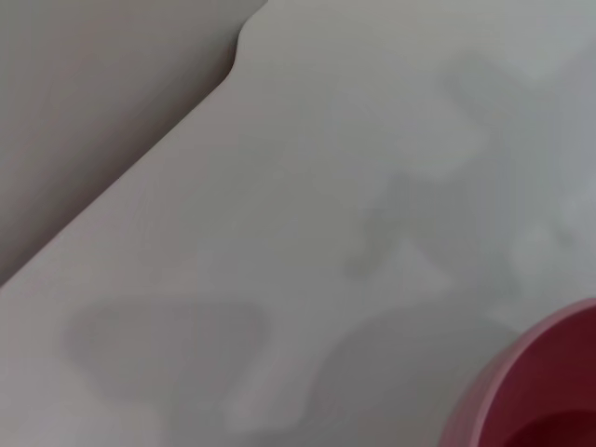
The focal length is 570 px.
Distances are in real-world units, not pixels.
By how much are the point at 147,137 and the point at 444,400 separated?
26.0cm

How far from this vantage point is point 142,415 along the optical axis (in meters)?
0.29

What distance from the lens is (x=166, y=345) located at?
0.30 meters

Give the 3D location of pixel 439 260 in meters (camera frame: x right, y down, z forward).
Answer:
(0.085, 0.020, 0.328)

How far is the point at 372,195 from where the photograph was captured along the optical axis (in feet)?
1.15

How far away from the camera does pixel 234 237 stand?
1.098 feet

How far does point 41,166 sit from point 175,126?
8.8 cm

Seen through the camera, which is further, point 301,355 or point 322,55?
point 322,55

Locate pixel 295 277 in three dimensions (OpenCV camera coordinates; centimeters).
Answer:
(0.2, 3.0, 32.2)

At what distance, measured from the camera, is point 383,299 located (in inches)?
12.46

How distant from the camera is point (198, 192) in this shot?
0.35 metres

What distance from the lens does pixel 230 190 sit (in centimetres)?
35.1

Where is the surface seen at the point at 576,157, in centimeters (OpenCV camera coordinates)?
(18.1, -4.3, 36.3)

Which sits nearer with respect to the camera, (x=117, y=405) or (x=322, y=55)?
(x=117, y=405)

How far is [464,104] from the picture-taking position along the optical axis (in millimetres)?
384

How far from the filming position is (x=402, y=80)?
1.294 feet

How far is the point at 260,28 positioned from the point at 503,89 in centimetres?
17.8

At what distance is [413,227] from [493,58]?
0.15 meters

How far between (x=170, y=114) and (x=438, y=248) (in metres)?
0.21

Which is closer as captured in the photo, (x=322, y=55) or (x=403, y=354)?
(x=403, y=354)

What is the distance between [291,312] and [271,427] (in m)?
0.06
